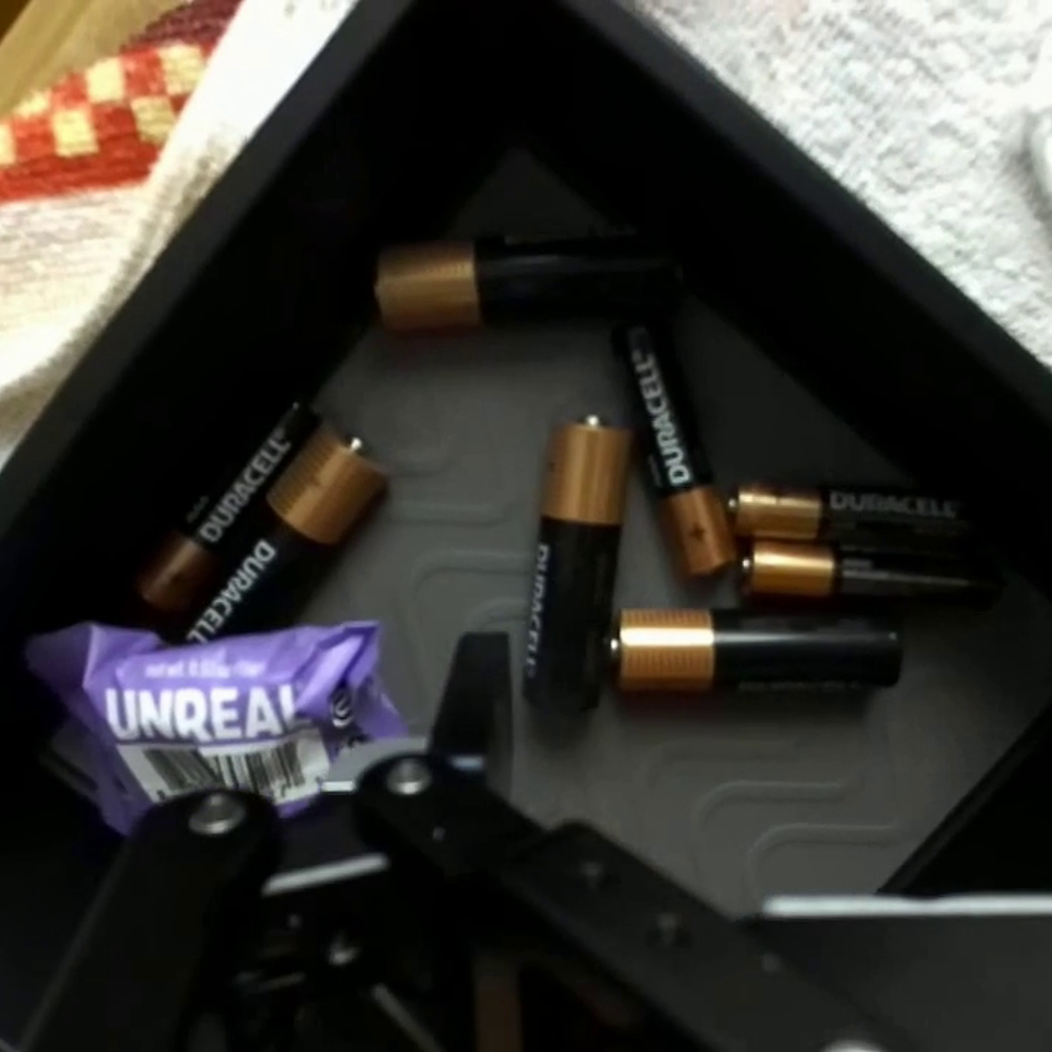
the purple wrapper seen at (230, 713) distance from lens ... 156 mm
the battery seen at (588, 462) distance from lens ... 174 mm
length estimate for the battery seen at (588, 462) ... 49 mm
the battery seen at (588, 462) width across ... 13 mm
